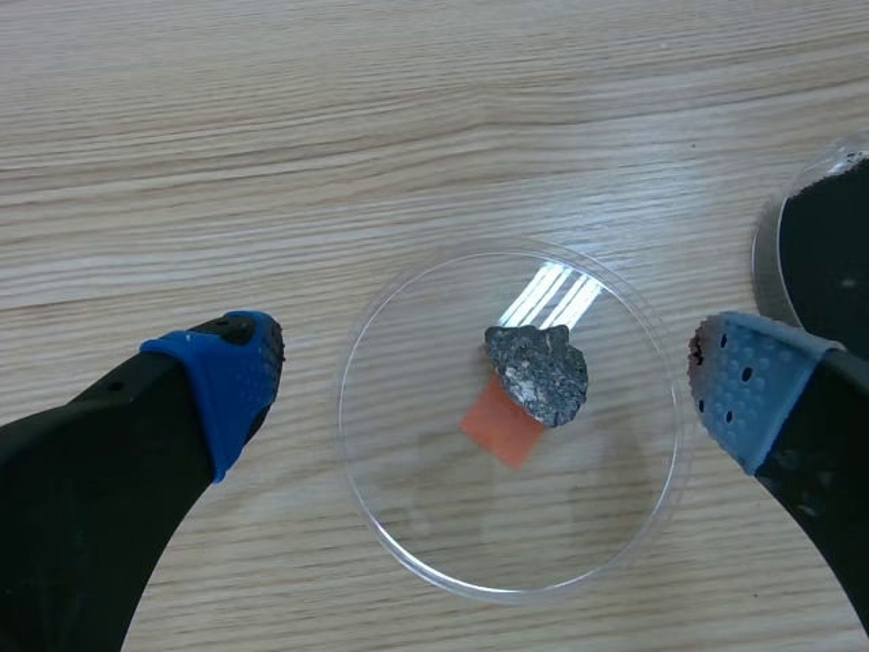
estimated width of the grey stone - 2.2 centimeters
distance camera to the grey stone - 13.3 centimeters
